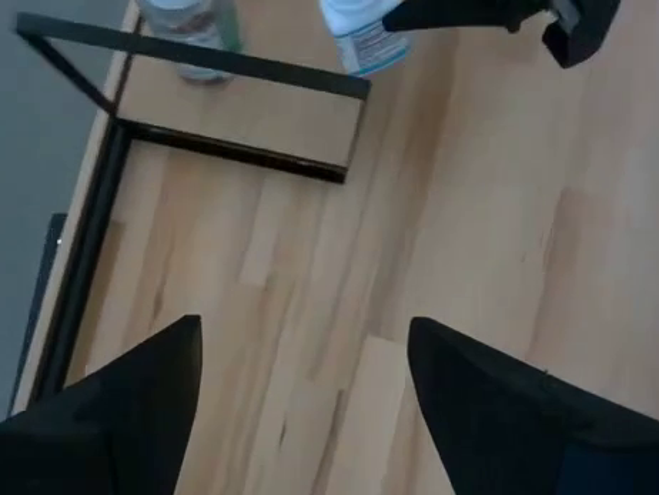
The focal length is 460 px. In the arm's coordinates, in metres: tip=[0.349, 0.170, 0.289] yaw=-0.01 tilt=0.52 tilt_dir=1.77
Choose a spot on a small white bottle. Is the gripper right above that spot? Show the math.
Small white bottle: at (371, 47)
Spot straight below the gripper: (326, 335)
Error right in the image ≈ 0.036 m
Error up in the image ≈ 0.187 m
Image right, in the arm's axes = (cos(yaw), sin(yaw)) = (cos(-0.01), sin(-0.01)) = (1.000, -0.010)
Image up, in the arm's axes = (-sin(yaw), cos(yaw)) = (0.010, 1.000)
Move = error right × image right + error up × image up = 0.036 × (1.000, -0.010) + 0.187 × (0.010, 1.000) = (0.038, 0.187) m
Target = tip + move = (0.349, 0.170) + (0.038, 0.187) = (0.387, 0.357) m
Length of the move = √(0.038² + 0.187²) = 0.191 m
Lined up (within 0.02 m)? 0.191 ≥ 0.02, so no
